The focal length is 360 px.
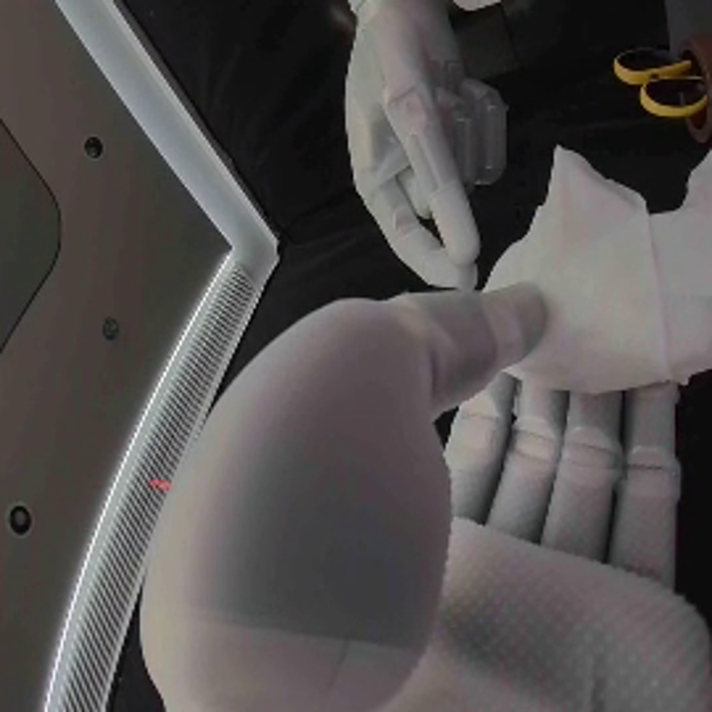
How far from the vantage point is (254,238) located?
159.3 cm

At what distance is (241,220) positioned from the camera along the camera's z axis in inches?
60.88

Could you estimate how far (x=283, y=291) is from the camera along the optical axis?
1.506 meters

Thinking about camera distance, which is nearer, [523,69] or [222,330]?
[523,69]

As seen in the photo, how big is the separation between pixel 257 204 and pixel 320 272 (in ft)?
1.676

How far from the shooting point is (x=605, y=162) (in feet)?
2.456

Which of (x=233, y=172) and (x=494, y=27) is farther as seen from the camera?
(x=233, y=172)

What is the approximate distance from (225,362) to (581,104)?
4.901 feet

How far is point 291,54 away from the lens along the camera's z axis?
3.561ft

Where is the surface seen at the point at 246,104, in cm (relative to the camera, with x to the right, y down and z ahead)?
(-45.8, -80.1, 128.9)

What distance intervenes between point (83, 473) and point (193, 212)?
0.910 m

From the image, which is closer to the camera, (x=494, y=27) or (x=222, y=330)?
(x=494, y=27)

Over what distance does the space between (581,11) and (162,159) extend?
154.4 centimetres

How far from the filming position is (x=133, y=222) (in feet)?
3.982

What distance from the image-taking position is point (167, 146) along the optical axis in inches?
51.15

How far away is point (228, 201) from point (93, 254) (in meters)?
0.603

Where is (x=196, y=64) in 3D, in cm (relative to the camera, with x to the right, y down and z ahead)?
(-68.0, -94.2, 122.9)

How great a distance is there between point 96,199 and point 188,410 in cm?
73.2

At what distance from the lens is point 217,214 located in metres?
1.465

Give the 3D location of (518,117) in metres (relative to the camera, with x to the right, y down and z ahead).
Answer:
(0.527, -0.645, 1.020)

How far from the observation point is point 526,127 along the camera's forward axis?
3.203ft
